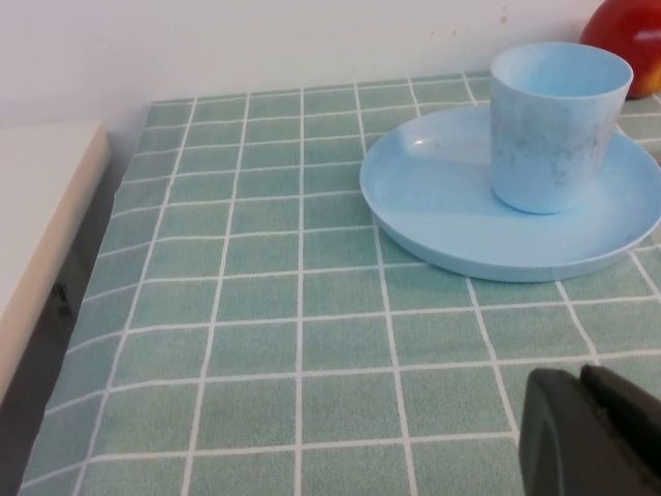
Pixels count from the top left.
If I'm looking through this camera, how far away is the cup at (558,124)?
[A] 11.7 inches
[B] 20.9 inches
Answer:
A
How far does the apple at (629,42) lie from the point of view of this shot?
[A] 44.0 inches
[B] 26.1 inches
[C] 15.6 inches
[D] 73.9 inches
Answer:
C
